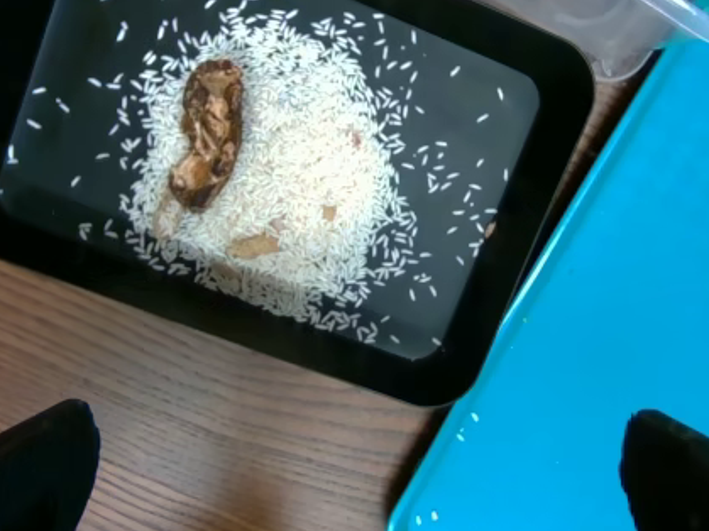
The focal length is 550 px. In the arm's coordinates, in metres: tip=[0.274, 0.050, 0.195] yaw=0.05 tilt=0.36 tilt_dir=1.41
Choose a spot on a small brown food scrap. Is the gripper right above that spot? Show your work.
Small brown food scrap: pixel (212, 110)
Spot straight below the gripper: (331, 259)
Offset right in the picture ≈ -0.055 m
Offset up in the picture ≈ 0.074 m
Picture right, in the arm's axes = (cos(yaw), sin(yaw)) = (cos(0.05), sin(0.05)) = (0.999, 0.050)
Picture up, in the arm's axes = (-sin(yaw), cos(yaw)) = (-0.050, 0.999)
Move = offset right × picture right + offset up × picture up = -0.055 × (0.999, 0.050) + 0.074 × (-0.050, 0.999) = (-0.059, 0.071) m
Goal = tip + move = (0.274, 0.050) + (-0.059, 0.071) = (0.215, 0.121) m
Length of the move = √((-0.059)² + 0.071²) = 0.092 m
Lined up (within 0.02 m)? 0.092 ≥ 0.02, so no
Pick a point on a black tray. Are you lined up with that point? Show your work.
Black tray: pixel (16, 224)
Spot straight below the gripper: (331, 259)
Offset right in the picture ≈ -0.161 m
Offset up in the picture ≈ 0.019 m
Picture right, in the arm's axes = (cos(yaw), sin(yaw)) = (cos(0.05), sin(0.05)) = (0.999, 0.050)
Picture up, in the arm's axes = (-sin(yaw), cos(yaw)) = (-0.050, 0.999)
Move = offset right × picture right + offset up × picture up = -0.161 × (0.999, 0.050) + 0.019 × (-0.050, 0.999) = (-0.162, 0.011) m
Goal = tip + move = (0.274, 0.050) + (-0.162, 0.011) = (0.112, 0.061) m
Length of the move = √((-0.162)² + 0.011²) = 0.162 m
Lined up (within 0.02 m)? 0.162 ≥ 0.02, so no
